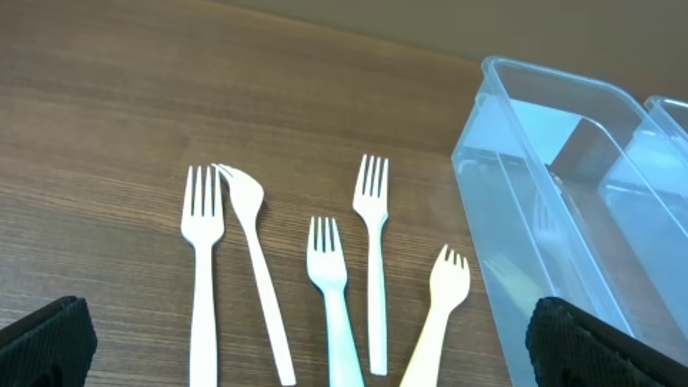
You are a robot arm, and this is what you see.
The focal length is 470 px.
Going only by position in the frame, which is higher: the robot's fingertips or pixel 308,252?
In the frame, pixel 308,252 appears higher than the robot's fingertips.
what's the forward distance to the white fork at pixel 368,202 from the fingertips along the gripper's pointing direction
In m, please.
About 0.23 m along the axis.
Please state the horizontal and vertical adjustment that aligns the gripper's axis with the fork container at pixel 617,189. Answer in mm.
It's 279 mm to the right and 142 mm down in the gripper's frame.
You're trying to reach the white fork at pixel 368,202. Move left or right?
Right.
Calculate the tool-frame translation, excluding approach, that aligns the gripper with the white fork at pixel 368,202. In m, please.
In gripper coordinates, pointing the fingers straight at the white fork at pixel 368,202 calls for a shift of 0.04 m to the right and 0.12 m down.
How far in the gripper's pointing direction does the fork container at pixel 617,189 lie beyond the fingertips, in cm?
About 30 cm, forward only.
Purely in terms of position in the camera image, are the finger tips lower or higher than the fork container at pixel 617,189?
In the camera image, the finger tips appear lower than the fork container at pixel 617,189.
